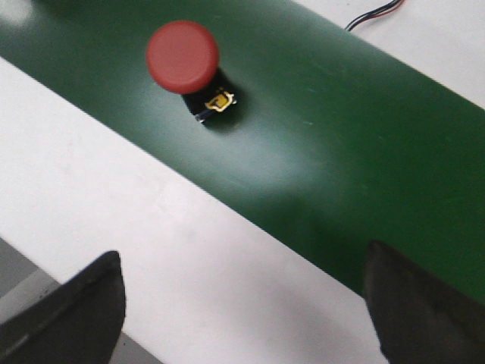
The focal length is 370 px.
The breadth of the red button is about 3 cm.
Between the red button and the green conveyor belt, the one that comes first in depth is the red button.
